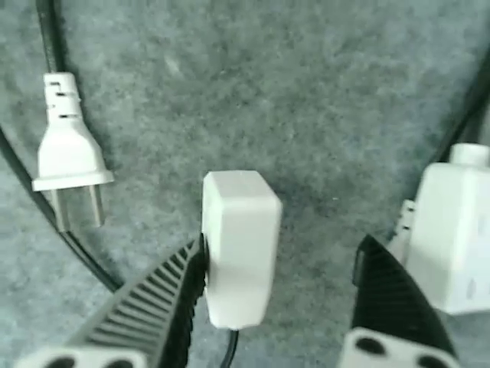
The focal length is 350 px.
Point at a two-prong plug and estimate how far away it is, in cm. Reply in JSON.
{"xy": [70, 157], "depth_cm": 11.3}
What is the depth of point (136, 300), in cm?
9.0
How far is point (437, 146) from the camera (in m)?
0.13
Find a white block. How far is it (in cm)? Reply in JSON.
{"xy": [239, 245], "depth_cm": 11.0}
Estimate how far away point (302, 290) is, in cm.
15.1
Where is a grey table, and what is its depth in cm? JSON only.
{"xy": [306, 92], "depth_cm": 11.7}
